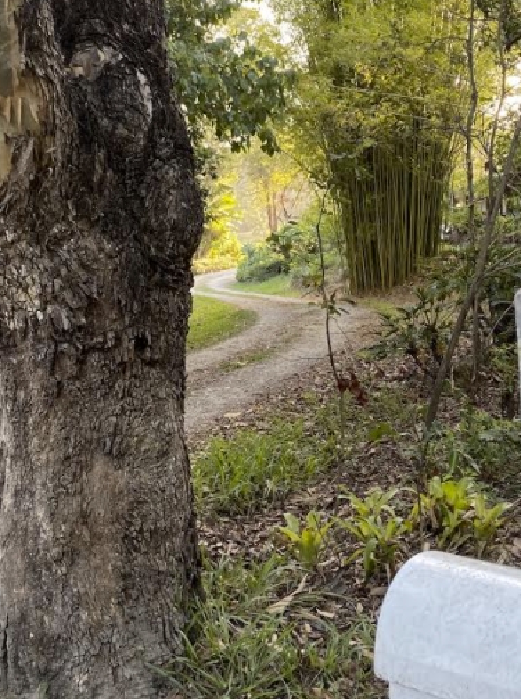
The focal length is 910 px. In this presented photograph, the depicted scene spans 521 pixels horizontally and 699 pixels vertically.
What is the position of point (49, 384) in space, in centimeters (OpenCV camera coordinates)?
(-62, 10, 271)

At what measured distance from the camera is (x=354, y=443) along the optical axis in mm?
4954

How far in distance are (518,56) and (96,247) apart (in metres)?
4.10

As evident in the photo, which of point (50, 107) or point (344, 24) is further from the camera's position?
point (344, 24)

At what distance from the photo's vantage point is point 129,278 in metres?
2.75

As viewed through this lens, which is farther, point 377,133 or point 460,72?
point 377,133

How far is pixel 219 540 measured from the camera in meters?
3.93

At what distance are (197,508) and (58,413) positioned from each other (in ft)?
5.58

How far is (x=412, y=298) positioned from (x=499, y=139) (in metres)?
6.50

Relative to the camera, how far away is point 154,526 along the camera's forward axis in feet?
9.42

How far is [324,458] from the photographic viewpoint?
476 centimetres

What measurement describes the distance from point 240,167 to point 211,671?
26.0m

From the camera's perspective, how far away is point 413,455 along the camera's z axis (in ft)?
13.8

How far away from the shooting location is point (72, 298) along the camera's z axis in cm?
266

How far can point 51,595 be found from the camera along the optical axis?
276 centimetres

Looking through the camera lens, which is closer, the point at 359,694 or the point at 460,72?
the point at 359,694

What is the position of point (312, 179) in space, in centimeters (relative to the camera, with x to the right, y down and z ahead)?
(39, -129, 684)

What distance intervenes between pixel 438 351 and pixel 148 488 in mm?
2590

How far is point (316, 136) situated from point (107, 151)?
9736mm

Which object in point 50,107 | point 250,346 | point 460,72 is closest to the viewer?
point 50,107

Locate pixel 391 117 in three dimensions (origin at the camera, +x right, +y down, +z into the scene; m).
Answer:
(1.64, -2.90, 11.20)

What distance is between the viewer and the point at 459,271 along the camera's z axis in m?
4.92

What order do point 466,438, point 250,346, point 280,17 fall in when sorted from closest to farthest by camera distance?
point 466,438, point 250,346, point 280,17
